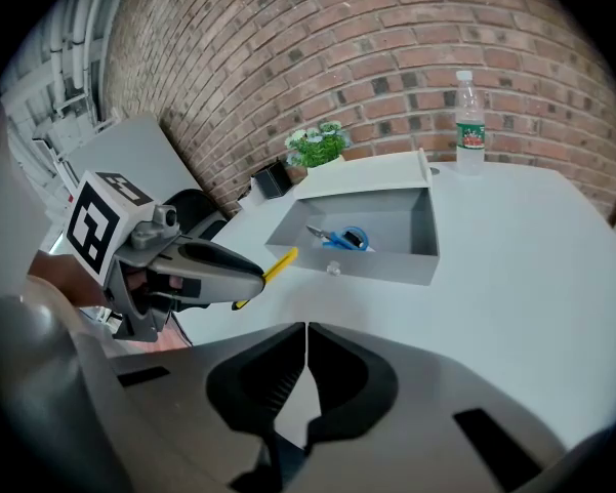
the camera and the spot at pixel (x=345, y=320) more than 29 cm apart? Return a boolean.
false
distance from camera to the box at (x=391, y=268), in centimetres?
15.7 cm or so.
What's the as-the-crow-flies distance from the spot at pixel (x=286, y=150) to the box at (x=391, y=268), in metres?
Straight line: 0.551 m.
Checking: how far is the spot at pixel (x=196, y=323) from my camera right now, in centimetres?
It's roughly 26.7 cm from the lens.
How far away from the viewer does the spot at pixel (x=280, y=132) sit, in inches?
It's 18.7 in away.
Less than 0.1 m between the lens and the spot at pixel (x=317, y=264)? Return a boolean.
false
